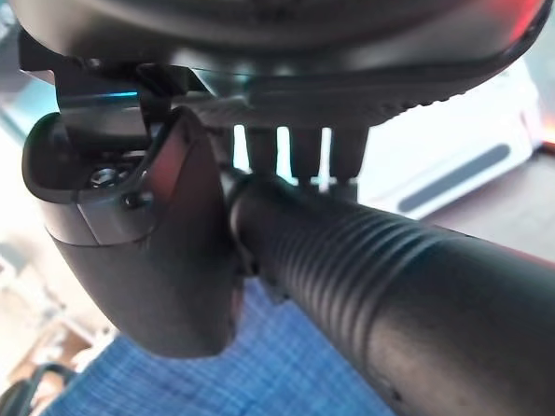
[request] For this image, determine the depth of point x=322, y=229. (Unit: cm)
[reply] 6.9cm
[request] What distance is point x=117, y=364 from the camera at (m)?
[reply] 0.103m
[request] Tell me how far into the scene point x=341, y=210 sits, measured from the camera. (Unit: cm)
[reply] 7.3cm
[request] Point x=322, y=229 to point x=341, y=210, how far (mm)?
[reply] 8mm
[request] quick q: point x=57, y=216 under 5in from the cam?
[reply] yep
